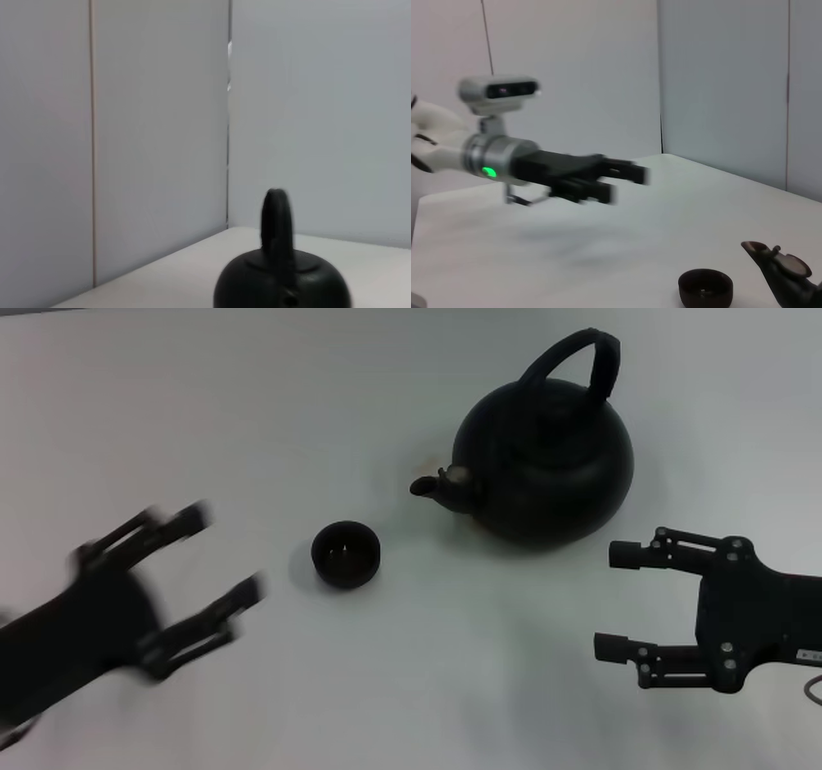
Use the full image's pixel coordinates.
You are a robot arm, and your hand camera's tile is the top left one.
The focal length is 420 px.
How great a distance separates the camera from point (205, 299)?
0.54 meters

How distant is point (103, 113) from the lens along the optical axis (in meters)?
0.57

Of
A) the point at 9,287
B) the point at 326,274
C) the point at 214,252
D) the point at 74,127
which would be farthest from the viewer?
the point at 214,252

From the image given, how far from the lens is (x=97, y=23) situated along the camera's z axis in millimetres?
558

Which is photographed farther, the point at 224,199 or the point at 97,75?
the point at 224,199

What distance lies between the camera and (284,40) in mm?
834

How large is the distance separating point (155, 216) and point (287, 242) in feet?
1.17

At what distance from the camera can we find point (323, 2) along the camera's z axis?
792mm

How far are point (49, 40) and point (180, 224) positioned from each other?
39.6cm

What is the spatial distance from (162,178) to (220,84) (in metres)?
0.26

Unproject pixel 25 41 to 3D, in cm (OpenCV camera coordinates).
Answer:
(-19.8, -12.4, 46.7)

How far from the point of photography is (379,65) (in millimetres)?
756

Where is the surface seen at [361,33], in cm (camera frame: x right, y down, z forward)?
(28.0, -21.8, 76.6)

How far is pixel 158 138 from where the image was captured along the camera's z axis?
0.69 meters

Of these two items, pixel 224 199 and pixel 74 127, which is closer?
pixel 74 127

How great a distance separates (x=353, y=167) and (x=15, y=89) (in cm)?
59.6

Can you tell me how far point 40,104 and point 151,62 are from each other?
0.715ft

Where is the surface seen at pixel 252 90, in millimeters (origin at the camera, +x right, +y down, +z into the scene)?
(98, -132, 874)

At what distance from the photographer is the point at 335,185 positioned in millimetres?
815

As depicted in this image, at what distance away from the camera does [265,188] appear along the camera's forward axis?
0.88 meters

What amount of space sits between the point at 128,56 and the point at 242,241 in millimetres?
410

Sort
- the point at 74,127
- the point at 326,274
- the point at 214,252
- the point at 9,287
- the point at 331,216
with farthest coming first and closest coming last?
1. the point at 331,216
2. the point at 214,252
3. the point at 74,127
4. the point at 9,287
5. the point at 326,274

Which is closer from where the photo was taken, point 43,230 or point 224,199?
point 43,230
